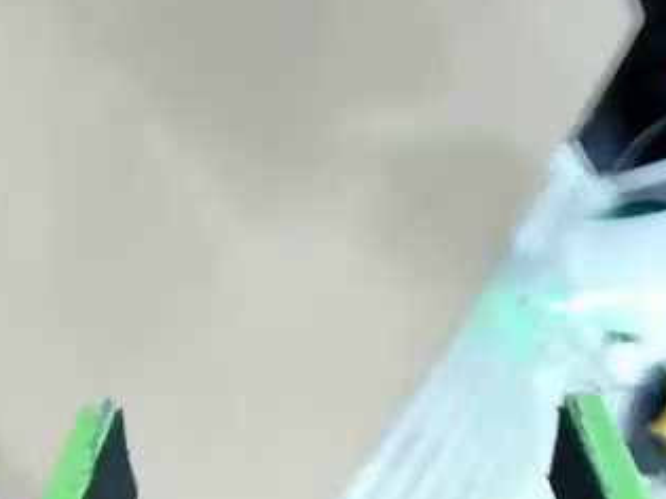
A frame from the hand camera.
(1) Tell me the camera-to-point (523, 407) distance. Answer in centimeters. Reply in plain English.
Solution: Looks like 78.3 cm.
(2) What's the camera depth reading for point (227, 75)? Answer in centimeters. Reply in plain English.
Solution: Roughly 44.4 cm from the viewpoint.
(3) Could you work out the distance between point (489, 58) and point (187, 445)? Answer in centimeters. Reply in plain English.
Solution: 41.0 cm or so.
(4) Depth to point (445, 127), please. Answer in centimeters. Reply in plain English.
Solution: 56.5 cm from the camera.
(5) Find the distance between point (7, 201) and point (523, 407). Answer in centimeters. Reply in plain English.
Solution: Roughly 59.6 cm.
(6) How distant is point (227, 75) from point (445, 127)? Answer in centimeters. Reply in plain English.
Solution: Estimated: 19.0 cm.
